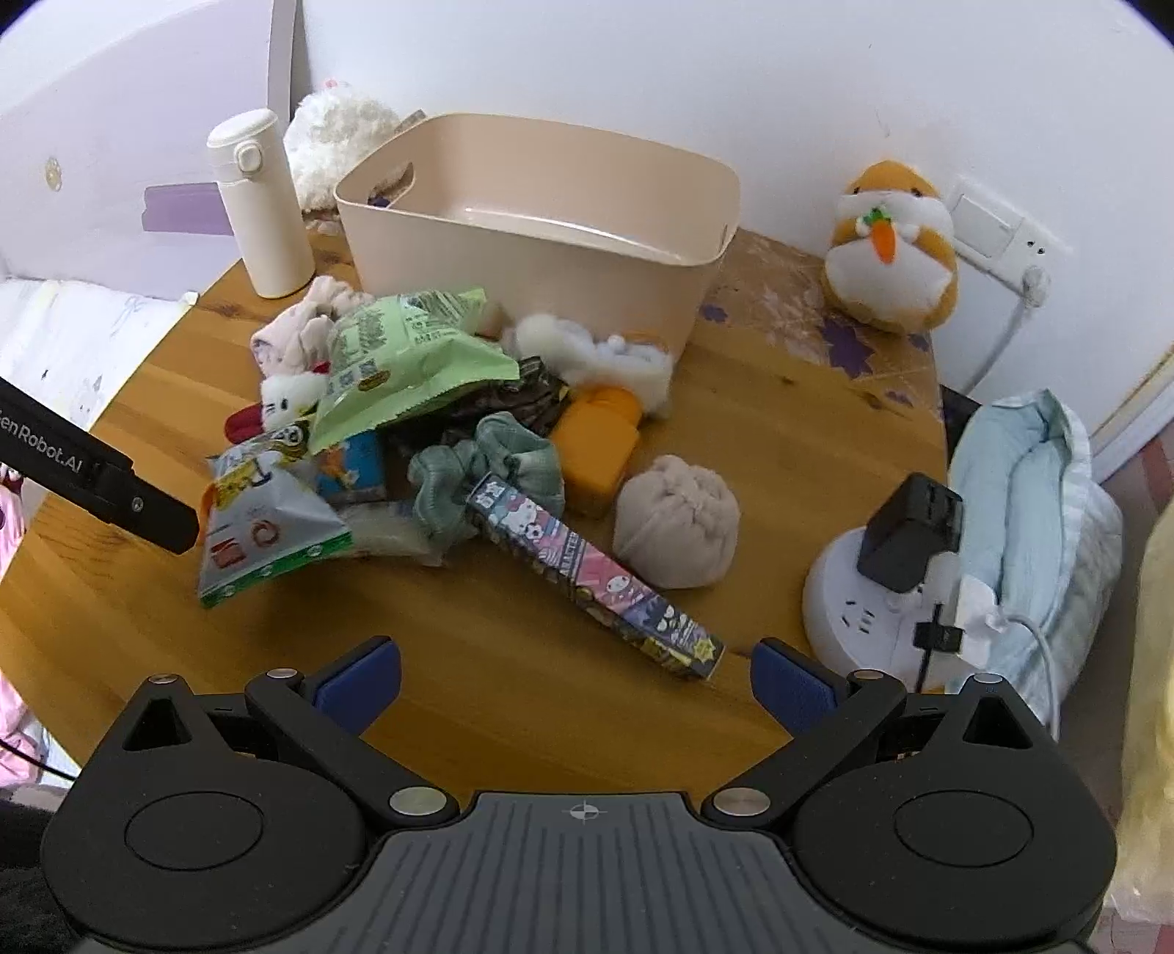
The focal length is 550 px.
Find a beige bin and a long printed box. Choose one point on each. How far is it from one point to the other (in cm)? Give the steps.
Beige bin: pixel (544, 243), depth ≈ 29.9 cm
Long printed box: pixel (595, 569), depth ≈ 28.8 cm
Gap in the image plane ≈ 19.1 cm
Depth gap = 29.9 - 28.8 = 1.1 cm
Total distance = sqrt(gap in the image plane^2 + depth gap^2) = sqrt(19.1^2 + 1.1^2) = 19.1 cm
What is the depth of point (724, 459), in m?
0.376
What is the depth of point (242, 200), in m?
0.327
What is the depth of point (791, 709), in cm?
10.8
